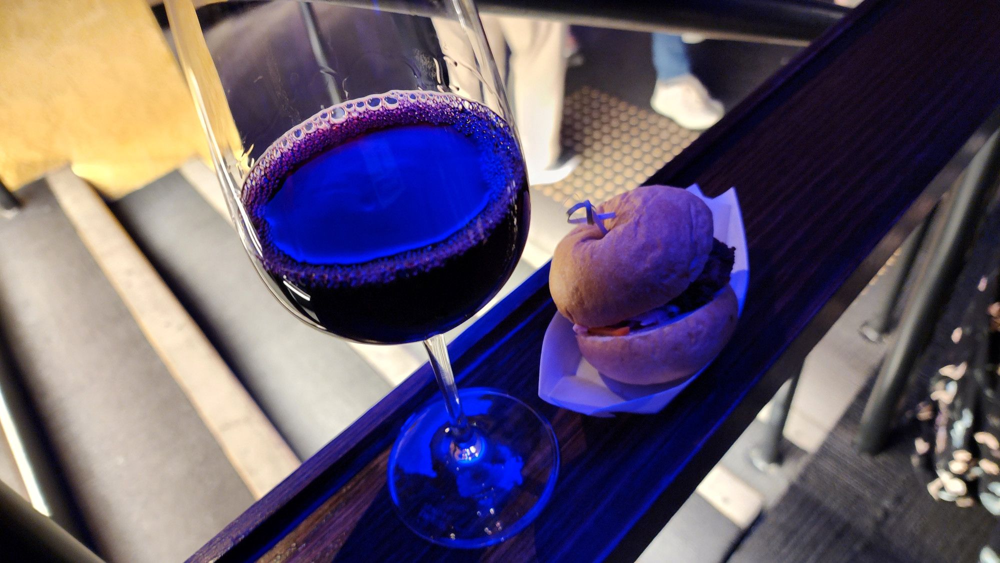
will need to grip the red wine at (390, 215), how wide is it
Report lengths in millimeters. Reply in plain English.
The real width of the red wine at (390, 215) is roughly 84 millimeters.

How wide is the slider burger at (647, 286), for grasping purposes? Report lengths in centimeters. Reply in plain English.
The breadth of the slider burger at (647, 286) is about 7.6 centimeters.

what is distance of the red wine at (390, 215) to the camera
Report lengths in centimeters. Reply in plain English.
Seen from the camera, the red wine at (390, 215) lies at a depth of 24.5 centimeters.

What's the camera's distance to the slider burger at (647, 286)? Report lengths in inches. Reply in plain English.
The z-distance from the camera to the slider burger at (647, 286) is 11.2 inches.

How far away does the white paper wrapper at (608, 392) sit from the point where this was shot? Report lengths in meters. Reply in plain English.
The white paper wrapper at (608, 392) appears at a camera distance of 0.291 meters.

